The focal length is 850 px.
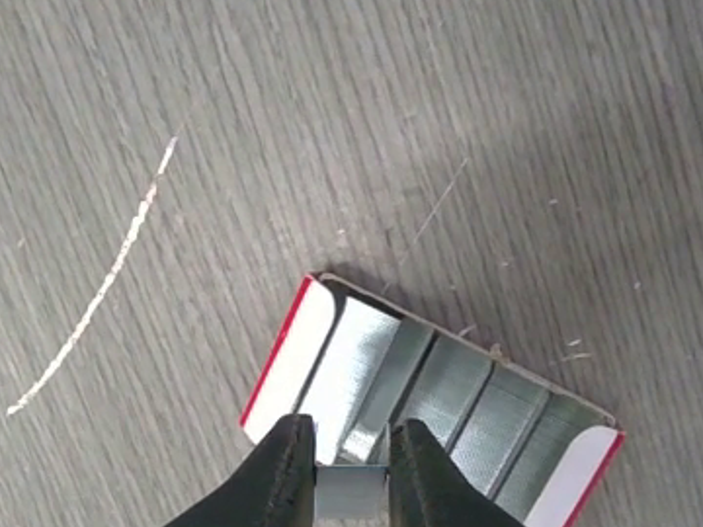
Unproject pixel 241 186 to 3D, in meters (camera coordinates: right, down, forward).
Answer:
(-0.023, -0.016, 0.181)

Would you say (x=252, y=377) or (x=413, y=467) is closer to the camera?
(x=413, y=467)

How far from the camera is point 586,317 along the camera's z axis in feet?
0.558

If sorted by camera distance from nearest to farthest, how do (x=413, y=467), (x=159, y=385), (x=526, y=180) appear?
(x=413, y=467) → (x=526, y=180) → (x=159, y=385)

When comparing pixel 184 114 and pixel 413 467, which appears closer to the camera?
pixel 413 467

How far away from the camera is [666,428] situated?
0.558ft

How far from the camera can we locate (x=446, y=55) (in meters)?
0.168

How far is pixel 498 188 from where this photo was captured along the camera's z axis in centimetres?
17.0

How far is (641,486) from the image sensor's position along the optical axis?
6.82 inches

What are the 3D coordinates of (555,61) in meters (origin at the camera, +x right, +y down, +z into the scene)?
(0.039, -0.038, 0.164)

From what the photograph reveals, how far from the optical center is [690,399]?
168 millimetres

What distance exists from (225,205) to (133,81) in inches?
1.28

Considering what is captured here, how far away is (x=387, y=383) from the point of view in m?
0.175

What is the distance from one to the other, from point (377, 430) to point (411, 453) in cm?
6.1

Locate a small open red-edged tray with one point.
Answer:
(436, 412)

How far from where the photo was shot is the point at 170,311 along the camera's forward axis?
7.45 inches

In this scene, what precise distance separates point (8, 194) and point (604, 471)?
5.70 inches
